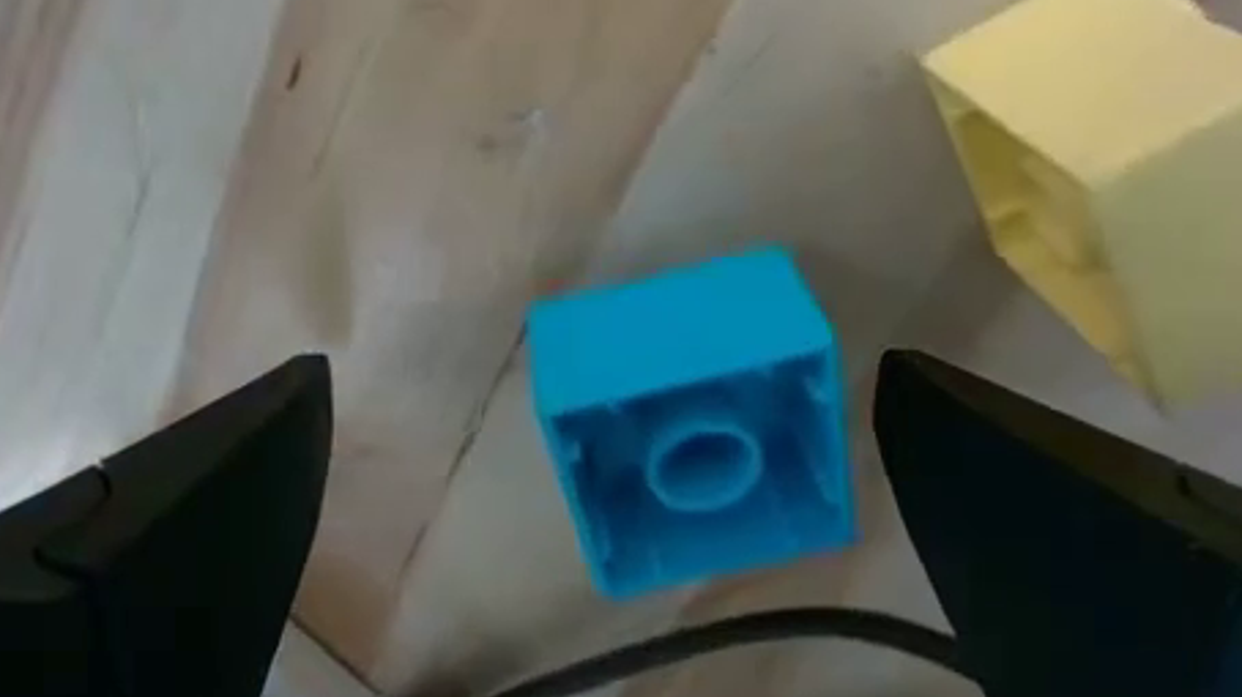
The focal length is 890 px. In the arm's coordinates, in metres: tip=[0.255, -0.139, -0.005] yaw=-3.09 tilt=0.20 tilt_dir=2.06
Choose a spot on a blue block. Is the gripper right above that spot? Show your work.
Blue block: at (690, 449)
Where the gripper would land: (614, 386)
Offset right in the picture ≈ 0.006 m
Offset up in the picture ≈ 0.001 m
Picture right, in the arm's axes = (cos(yaw), sin(yaw)) = (cos(-3.09), sin(-3.09)) = (-0.999, -0.052)
Picture up, in the arm's axes = (-sin(yaw), cos(yaw)) = (0.052, -0.999)
Move = offset right × picture right + offset up × picture up = 0.006 × (-0.999, -0.052) + 0.001 × (0.052, -0.999) = (-0.006, -0.001) m
Goal = tip + move = (0.255, -0.139) + (-0.006, -0.001) = (0.249, -0.140) m
Distance to move = √((-0.006)² + (-0.001)²) = 0.006 m
Lined up (within 0.02 m)? 0.006 < 0.02, so yes
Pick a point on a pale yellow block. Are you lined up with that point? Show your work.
Pale yellow block: at (1153, 184)
Where the gripper would land: (614, 386)
Offset right in the picture ≈ 0.041 m
Offset up in the picture ≈ 0.038 m
Picture right, in the arm's axes = (cos(yaw), sin(yaw)) = (cos(-3.09), sin(-3.09)) = (-0.999, -0.052)
Picture up, in the arm's axes = (-sin(yaw), cos(yaw)) = (0.052, -0.999)
Move = offset right × picture right + offset up × picture up = 0.041 × (-0.999, -0.052) + 0.038 × (0.052, -0.999) = (-0.039, -0.040) m
Goal = tip + move = (0.255, -0.139) + (-0.039, -0.040) = (0.216, -0.179) m
Distance to move = √((-0.039)² + (-0.040)²) = 0.056 m
Lined up (within 0.02 m)? 0.056 ≥ 0.02, so no
